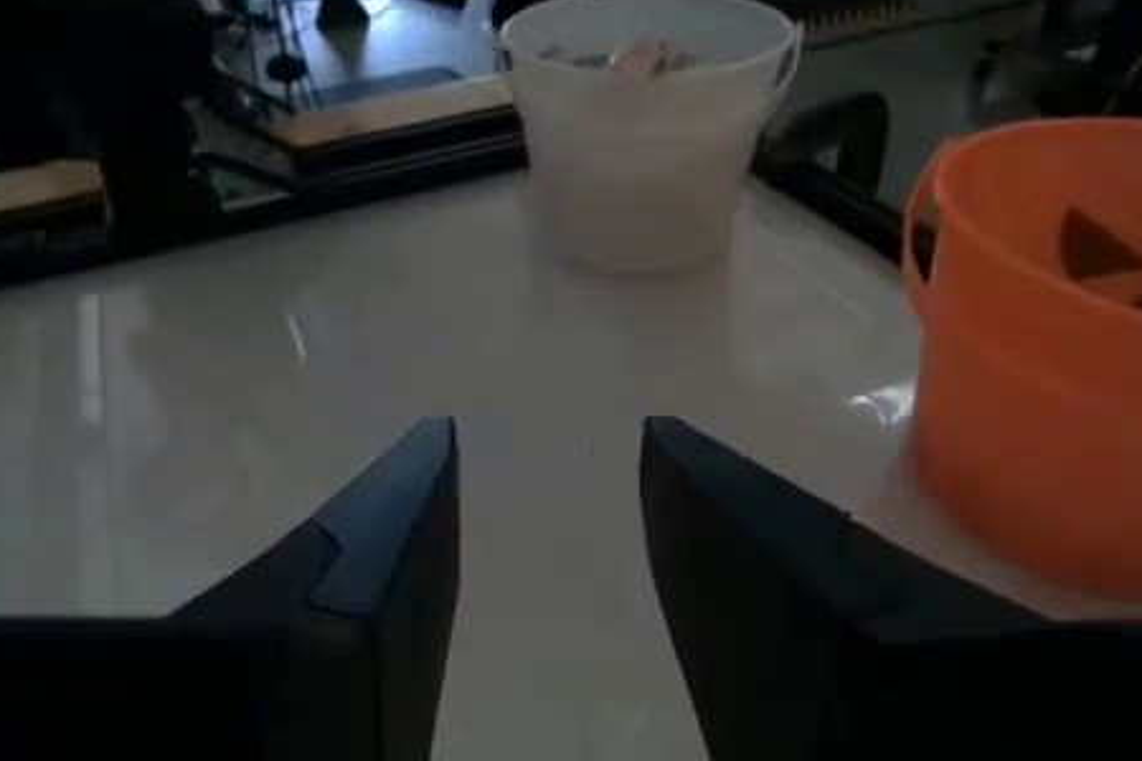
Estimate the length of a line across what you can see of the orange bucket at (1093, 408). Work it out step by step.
Physical size: about 17.0 cm
Edge pixels: (1093, 120), (1093, 589)
Size in the image = 589 - 120 = 469 px
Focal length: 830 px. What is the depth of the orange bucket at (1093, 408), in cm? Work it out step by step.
Distance = focal length * physical size / size in the image = 830 * 17.0 / 469 = 30.1 cm
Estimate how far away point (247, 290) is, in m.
0.452
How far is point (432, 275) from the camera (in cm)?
45.6
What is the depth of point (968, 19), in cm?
333.3
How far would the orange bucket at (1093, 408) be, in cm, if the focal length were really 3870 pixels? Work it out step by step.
Distance = focal length * physical size / size in the image = 3870 * 17.0 / 469 = 140.3 cm
